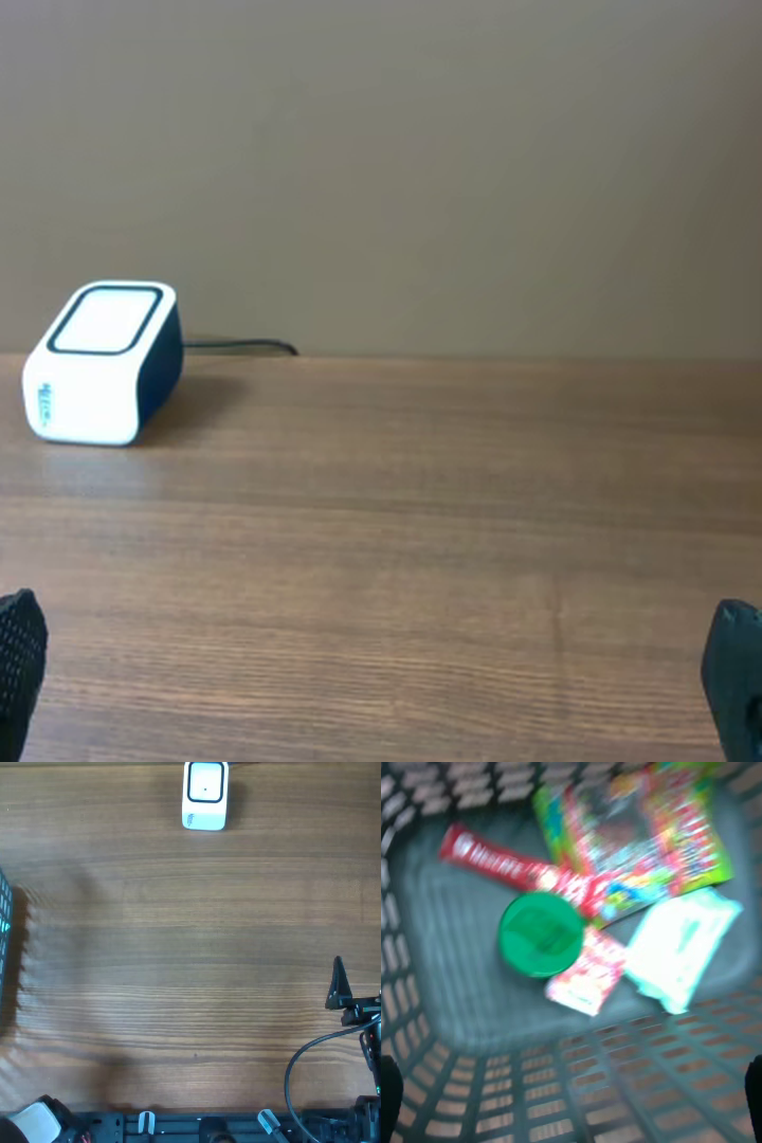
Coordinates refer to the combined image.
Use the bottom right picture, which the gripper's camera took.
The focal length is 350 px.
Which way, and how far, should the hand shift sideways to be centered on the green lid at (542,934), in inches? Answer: Around 1.0in left.
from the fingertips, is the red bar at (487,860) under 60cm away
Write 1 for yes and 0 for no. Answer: 1
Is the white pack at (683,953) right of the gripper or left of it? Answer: I'd say right.
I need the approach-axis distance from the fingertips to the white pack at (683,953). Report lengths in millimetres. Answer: 233mm in the pointing direction.
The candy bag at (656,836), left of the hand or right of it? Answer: From what I can see, right.
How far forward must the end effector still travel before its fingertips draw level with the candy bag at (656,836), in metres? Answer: It's 0.264m.
